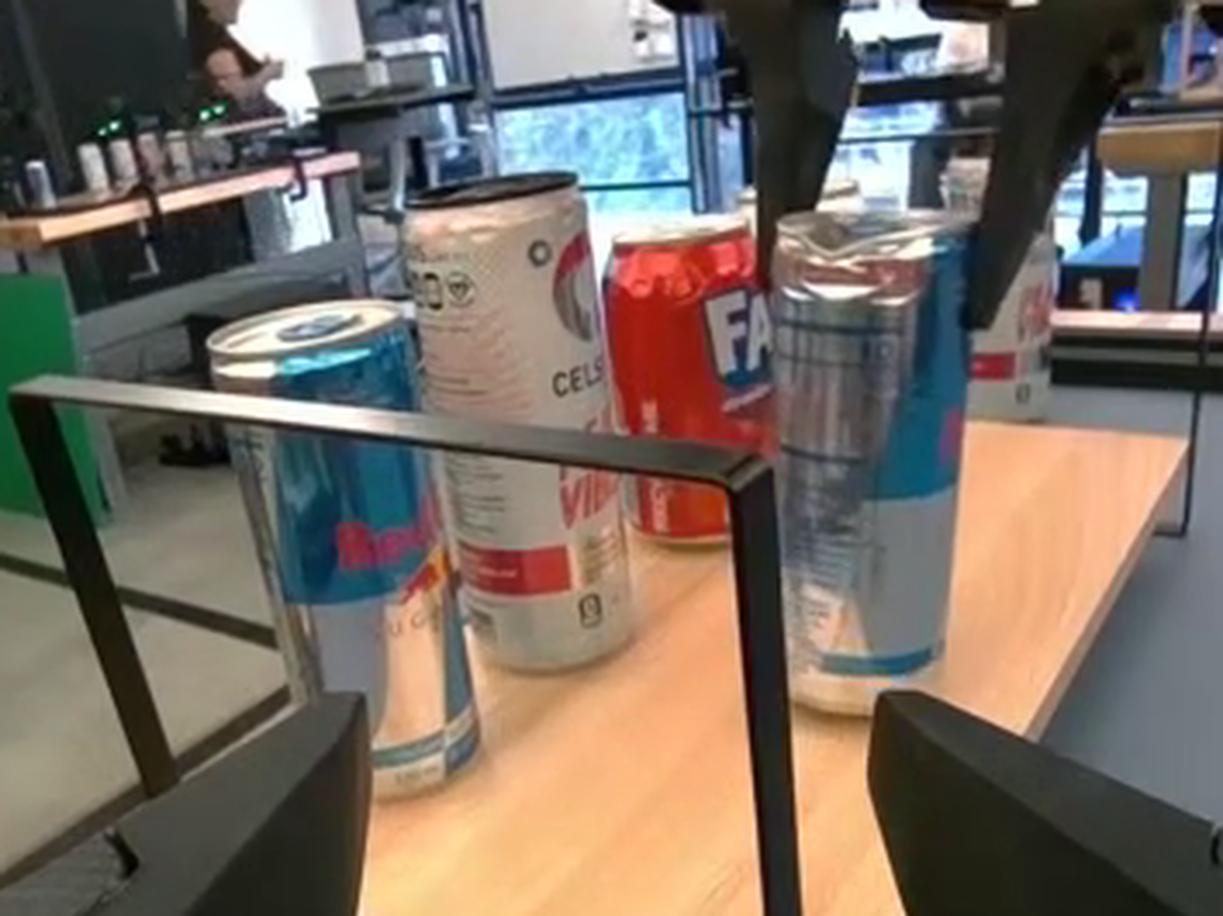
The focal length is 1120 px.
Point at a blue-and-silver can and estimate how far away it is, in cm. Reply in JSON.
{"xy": [868, 264], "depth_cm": 28.1}
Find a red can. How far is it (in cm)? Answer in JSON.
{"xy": [685, 305], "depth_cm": 41.7}
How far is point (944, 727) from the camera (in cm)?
9.4
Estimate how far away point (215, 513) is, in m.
3.256
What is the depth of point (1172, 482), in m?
0.471
